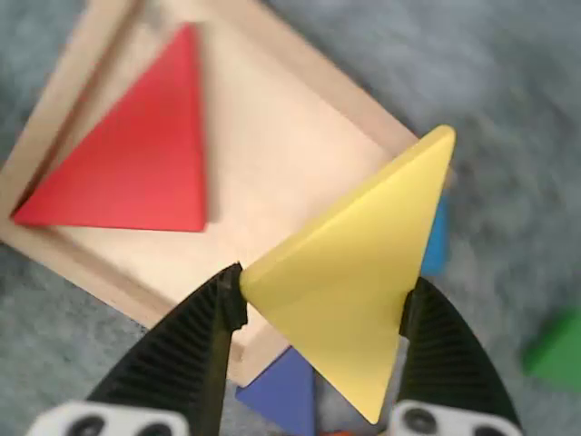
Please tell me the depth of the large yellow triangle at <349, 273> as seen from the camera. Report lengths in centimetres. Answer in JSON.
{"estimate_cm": 11.6}
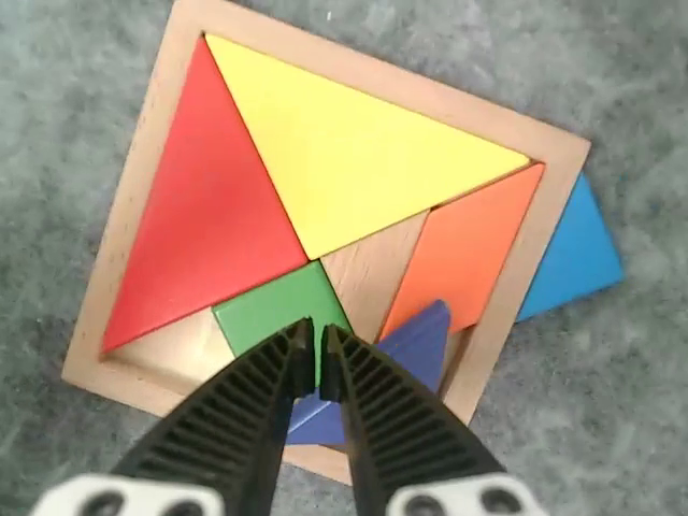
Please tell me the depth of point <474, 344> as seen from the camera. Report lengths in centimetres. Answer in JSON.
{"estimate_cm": 14.4}
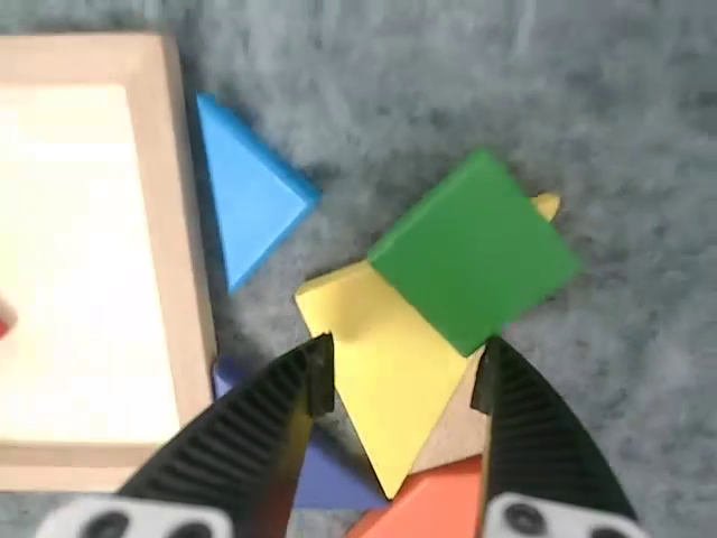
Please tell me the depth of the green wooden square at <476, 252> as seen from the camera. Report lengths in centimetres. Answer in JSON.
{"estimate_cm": 11.3}
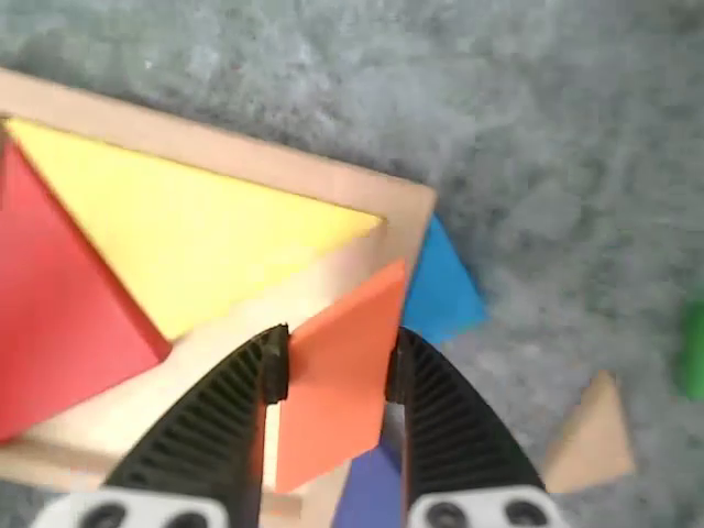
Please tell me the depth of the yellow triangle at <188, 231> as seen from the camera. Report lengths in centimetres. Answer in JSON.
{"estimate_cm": 13.2}
